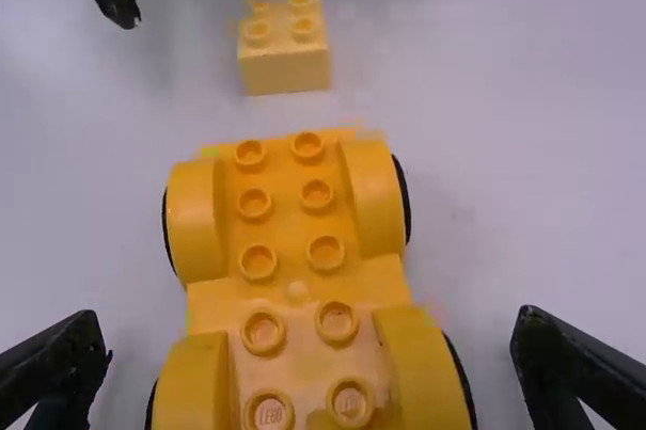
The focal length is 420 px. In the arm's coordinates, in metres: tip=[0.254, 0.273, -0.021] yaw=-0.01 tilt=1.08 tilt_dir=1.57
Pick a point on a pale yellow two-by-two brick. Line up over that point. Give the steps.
Pale yellow two-by-two brick: at (284, 58)
Spot straight below the gripper: (308, 332)
Gap right in the image ≈ -0.007 m
Gap up in the image ≈ 0.092 m
Image right, in the arm's axes = (cos(yaw), sin(yaw)) = (cos(-0.01), sin(-0.01)) = (1.000, -0.010)
Image up, in the arm's axes = (-sin(yaw), cos(yaw)) = (0.010, 1.000)
Move = gap right × image right + gap up × image up = -0.007 × (1.000, -0.010) + 0.092 × (0.010, 1.000) = (-0.006, 0.092) m
Target = tip + move = (0.254, 0.273) + (-0.006, 0.092) = (0.248, 0.365) m
Distance to move = √((-0.006)² + 0.092²) = 0.092 m
Lined up to begin with (within 0.02 m)? 0.092 ≥ 0.02, so no
